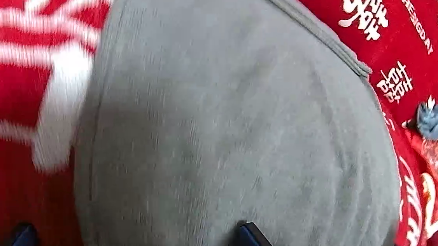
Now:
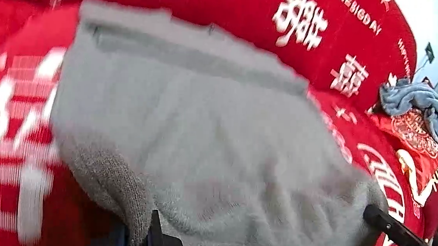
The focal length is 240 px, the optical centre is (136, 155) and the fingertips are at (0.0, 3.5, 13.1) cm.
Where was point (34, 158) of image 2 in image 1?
[86, 38]
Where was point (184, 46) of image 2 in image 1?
out of view
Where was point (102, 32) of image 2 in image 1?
out of view
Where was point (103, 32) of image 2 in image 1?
out of view
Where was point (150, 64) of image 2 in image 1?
out of view
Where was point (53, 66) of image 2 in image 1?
out of view
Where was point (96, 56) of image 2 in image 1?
out of view
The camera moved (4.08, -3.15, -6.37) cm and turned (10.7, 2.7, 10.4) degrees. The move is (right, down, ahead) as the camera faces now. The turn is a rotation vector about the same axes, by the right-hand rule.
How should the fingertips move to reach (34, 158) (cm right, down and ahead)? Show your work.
Same point in image 1: (86, 38)
Lens distortion: too large to triangulate
Depth by eye ≈ 17.2 cm
Right of the camera ≈ -7.8 cm
Down from the camera ≈ 0.3 cm
Offset = (right, down, depth) - fingertips = (-7.8, 0.3, 17.2) - (0.0, 3.5, 13.1) = (-7.8, -3.2, 4.1) cm
Would the fingertips close on that exact spot? no
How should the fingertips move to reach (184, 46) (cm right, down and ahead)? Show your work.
Same point in image 1: out of view, so can't triangulate
Depth by eye ≈ 30.2 cm
Right of the camera ≈ 6.7 cm
Down from the camera ≈ -15.0 cm
Offset = (right, down, depth) - fingertips = (6.7, -15.0, 30.2) - (0.0, 3.5, 13.1) = (6.7, -18.5, 17.1) cm
Would the fingertips close on that exact spot? no
